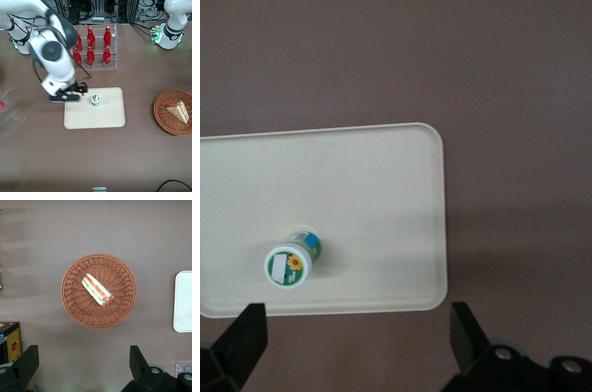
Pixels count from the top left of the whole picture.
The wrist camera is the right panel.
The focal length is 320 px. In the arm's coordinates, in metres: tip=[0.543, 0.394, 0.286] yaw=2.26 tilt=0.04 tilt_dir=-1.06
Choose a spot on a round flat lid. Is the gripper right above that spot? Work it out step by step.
Round flat lid: at (287, 266)
Going straight down, the gripper lands at: (382, 208)
Error right in the image: about -0.112 m
Error up in the image: about -0.054 m
Image right, in the arm's axes = (cos(yaw), sin(yaw)) = (cos(2.26), sin(2.26)) = (-0.636, 0.772)
Image up, in the arm's axes = (-sin(yaw), cos(yaw)) = (-0.772, -0.636)
Move = error right * image right + error up * image up = -0.112 * (-0.636, 0.772) + (-0.054) * (-0.772, -0.636) = (0.113, -0.052) m
Goal = tip + move = (0.543, 0.394) + (0.113, -0.052) = (0.656, 0.342) m
Distance to move = sqrt(0.113^2 + (-0.052)^2) = 0.124 m
Lined up (within 0.02 m)? 0.124 >= 0.02, so no
